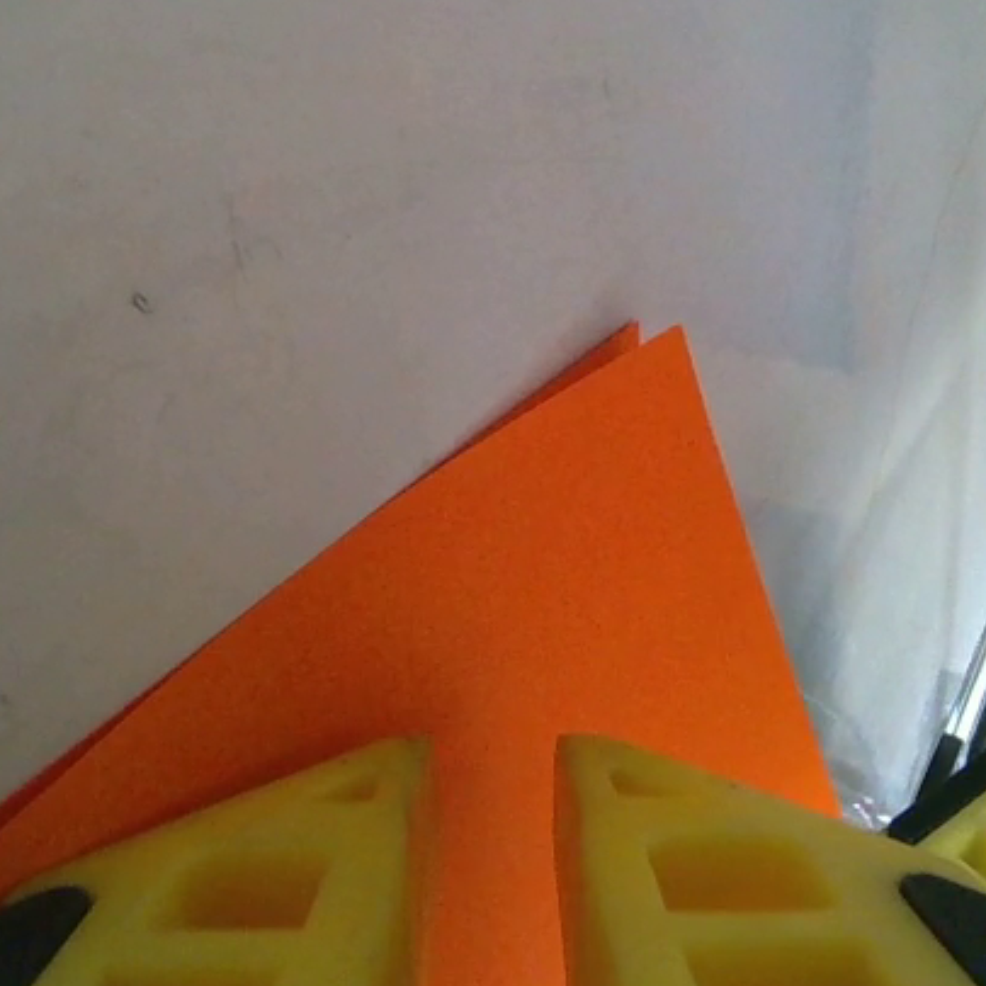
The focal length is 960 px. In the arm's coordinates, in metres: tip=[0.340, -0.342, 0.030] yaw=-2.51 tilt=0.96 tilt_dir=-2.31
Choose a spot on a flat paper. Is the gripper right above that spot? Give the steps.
Flat paper: at (520, 601)
Going straight down, the gripper lands at: (413, 750)
Gap right in the picture: about 0.019 m
Gap up in the picture: about 0.009 m
Picture right, in the arm's axes = (cos(yaw), sin(yaw)) = (cos(-2.51), sin(-2.51)) = (-0.807, -0.590)
Picture up, in the arm's axes = (-sin(yaw), cos(yaw)) = (0.590, -0.807)
Move = gap right * picture right + gap up * picture up = 0.019 * (-0.807, -0.590) + 0.009 * (0.590, -0.807) = (-0.010, -0.018) m
New position = tip + move = (0.340, -0.342) + (-0.010, -0.018) = (0.330, -0.360) m
Distance to move = sqrt((-0.010)^2 + (-0.018)^2) = 0.021 m
Lined up (within 0.02 m)? 0.021 >= 0.02, so no
